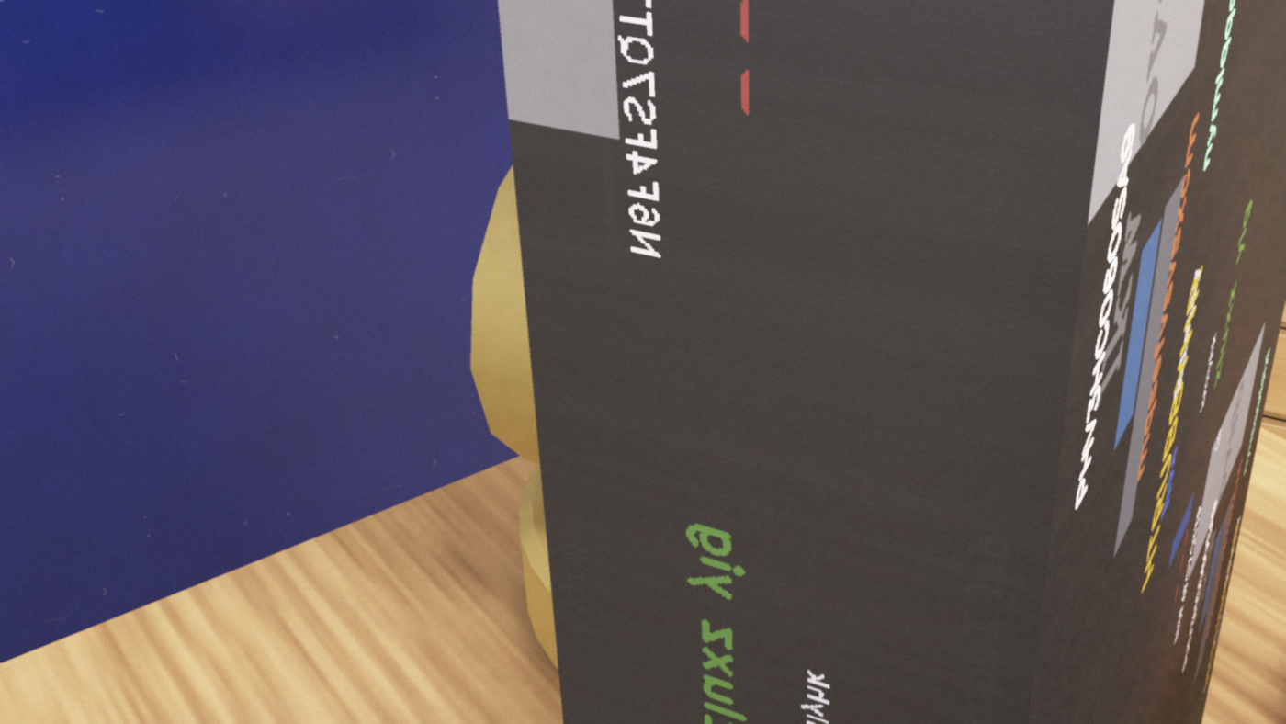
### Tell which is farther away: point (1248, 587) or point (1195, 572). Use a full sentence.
Comparing point (1248, 587) with point (1195, 572), the object at greater depth is point (1248, 587).

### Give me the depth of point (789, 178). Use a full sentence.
By my estimate, point (789, 178) is 135 mm from the camera.

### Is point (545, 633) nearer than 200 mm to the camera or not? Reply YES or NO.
NO

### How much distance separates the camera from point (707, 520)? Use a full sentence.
The range from the camera to point (707, 520) is 159 mm.

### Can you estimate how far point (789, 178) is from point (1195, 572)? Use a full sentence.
The segment joining point (1195, 572) and point (789, 178) has a length of 168 mm.

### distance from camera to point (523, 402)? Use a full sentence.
The image puts point (523, 402) at a depth of 401 mm.

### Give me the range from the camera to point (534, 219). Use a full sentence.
Point (534, 219) has a depth from the camera of 151 mm.

